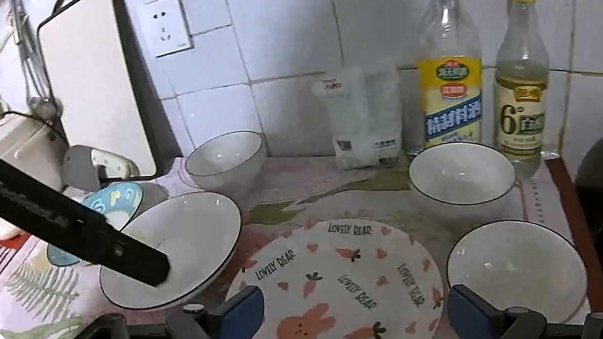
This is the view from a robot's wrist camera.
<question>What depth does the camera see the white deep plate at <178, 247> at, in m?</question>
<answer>Around 0.438 meters</answer>
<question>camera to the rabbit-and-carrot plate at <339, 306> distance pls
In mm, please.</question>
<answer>Around 346 millimeters</answer>
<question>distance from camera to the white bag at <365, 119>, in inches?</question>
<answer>Around 18.7 inches</answer>
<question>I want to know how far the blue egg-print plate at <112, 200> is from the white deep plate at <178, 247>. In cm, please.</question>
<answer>Around 23.3 centimeters</answer>
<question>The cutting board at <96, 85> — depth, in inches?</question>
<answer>Around 20.7 inches</answer>
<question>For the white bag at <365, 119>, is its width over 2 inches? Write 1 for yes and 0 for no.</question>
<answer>1</answer>
